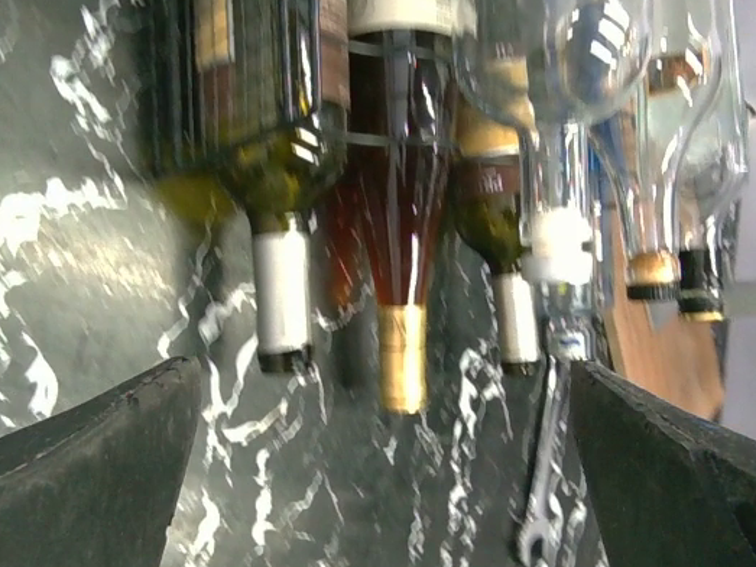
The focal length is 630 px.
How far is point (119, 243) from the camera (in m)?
0.309
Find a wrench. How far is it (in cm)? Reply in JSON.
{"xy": [541, 530], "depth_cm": 54.1}
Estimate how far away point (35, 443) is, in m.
0.092
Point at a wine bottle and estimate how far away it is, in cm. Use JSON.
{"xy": [401, 20], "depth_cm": 34.3}
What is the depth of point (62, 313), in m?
0.292
